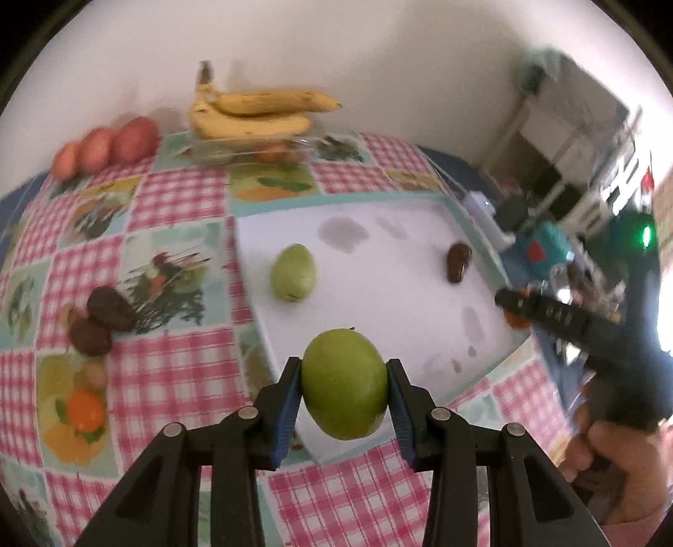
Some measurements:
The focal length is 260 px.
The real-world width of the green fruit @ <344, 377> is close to 3.5 centimeters.
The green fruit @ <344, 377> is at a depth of 9.3 centimeters.
